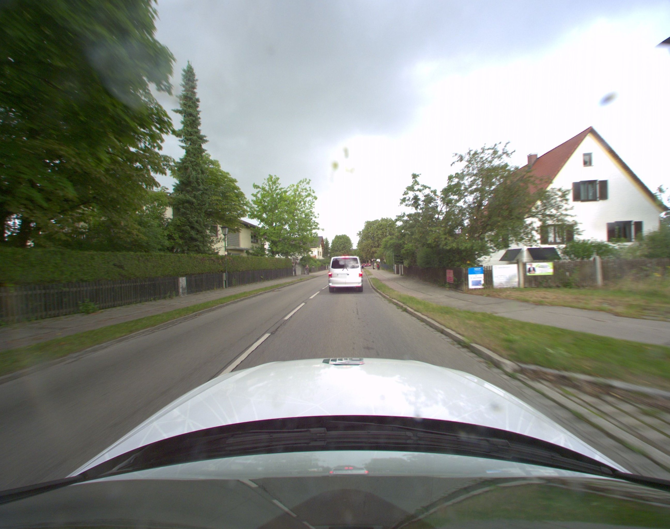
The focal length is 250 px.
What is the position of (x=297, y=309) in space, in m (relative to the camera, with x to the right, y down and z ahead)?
(-1.46, 1.58, 8.73)

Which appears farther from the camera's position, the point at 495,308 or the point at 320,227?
the point at 320,227

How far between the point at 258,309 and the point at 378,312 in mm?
4385

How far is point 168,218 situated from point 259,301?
12.8 m

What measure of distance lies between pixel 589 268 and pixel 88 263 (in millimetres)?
19161

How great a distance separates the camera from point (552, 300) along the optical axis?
7.55 m

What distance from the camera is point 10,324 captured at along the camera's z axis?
670cm

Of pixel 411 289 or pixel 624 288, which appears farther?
pixel 411 289

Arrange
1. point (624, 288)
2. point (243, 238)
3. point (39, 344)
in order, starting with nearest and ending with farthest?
1. point (39, 344)
2. point (624, 288)
3. point (243, 238)

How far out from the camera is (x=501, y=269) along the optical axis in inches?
410

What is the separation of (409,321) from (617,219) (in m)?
19.2

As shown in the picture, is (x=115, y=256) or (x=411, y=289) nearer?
(x=115, y=256)

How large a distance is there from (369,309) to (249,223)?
30751mm

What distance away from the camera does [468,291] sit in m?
10.3

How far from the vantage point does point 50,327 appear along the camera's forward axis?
680cm

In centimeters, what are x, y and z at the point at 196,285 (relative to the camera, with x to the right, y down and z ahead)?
(-817, 125, 1435)

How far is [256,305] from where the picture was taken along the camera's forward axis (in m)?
10.0

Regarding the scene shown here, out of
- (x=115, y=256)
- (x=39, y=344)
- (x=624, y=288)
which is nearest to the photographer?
(x=39, y=344)

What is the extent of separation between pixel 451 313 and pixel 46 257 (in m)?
11.9

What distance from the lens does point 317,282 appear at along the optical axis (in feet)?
72.9

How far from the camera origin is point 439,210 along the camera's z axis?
12.5m

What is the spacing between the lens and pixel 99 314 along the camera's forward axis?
851 centimetres

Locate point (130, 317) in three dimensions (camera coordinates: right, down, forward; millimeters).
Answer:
(-6716, 1726, 8044)
